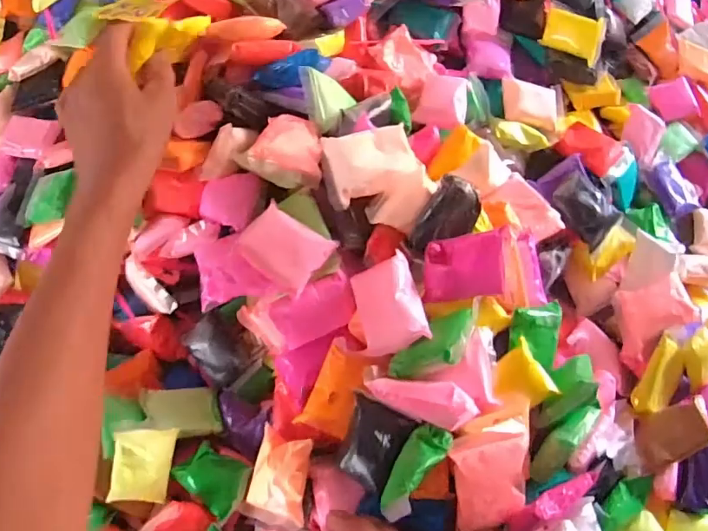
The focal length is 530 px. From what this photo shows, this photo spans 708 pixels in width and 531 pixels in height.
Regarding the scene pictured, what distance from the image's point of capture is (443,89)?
0.45 m

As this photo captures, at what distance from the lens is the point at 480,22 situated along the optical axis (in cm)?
50.7

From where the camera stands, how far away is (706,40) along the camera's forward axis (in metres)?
0.50

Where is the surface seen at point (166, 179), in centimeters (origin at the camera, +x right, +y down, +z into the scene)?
(-14.8, -6.9, 40.1)

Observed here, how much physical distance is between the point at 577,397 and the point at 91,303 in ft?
1.03

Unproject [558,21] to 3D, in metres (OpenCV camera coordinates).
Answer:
(0.225, -0.248, 0.488)

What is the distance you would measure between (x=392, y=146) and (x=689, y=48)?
1.358ft

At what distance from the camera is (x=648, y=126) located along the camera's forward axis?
47.2 centimetres

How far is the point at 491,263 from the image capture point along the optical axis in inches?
13.56

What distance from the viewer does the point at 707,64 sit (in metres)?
0.48

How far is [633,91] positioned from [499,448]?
43.6 centimetres

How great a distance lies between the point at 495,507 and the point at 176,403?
25.5cm

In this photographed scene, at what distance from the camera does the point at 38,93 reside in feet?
1.46

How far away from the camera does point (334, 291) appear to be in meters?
0.36

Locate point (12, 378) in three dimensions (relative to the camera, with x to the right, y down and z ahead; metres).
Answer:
(-0.175, 0.062, 0.232)

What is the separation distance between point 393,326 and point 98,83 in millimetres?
261

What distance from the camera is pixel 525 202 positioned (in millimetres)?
423

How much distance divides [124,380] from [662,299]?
43.8 cm
